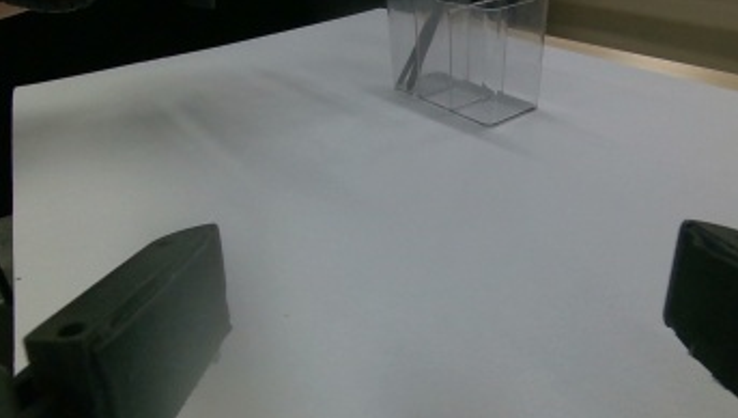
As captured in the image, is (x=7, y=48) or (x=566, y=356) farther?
(x=7, y=48)

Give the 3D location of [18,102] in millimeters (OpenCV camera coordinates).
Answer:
(-363, -111, 512)

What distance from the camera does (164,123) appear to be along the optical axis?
421 millimetres

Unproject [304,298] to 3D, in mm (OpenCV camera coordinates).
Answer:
(-30, 42, 222)

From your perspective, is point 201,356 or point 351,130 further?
point 351,130

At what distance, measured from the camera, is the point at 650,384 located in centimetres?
16.0

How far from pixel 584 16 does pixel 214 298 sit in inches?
69.40

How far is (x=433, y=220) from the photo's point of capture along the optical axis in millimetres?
259

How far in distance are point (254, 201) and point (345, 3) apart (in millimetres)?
755

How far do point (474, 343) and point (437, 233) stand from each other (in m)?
0.075

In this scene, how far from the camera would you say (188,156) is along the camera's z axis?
0.362 meters

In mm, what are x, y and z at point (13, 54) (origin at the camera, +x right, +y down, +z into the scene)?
(-708, -308, 987)

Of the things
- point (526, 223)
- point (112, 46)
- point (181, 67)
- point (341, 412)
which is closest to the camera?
point (341, 412)

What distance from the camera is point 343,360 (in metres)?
0.189

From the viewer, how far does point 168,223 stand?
0.948 ft

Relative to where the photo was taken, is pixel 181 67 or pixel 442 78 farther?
pixel 181 67

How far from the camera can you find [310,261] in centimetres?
24.3

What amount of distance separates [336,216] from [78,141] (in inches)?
10.51

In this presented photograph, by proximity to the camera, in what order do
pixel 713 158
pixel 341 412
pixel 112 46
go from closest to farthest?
1. pixel 341 412
2. pixel 713 158
3. pixel 112 46

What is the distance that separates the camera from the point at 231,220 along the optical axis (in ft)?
0.928

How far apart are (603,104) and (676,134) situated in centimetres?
6.5

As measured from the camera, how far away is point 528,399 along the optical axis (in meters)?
0.163

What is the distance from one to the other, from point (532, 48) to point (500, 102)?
44 millimetres
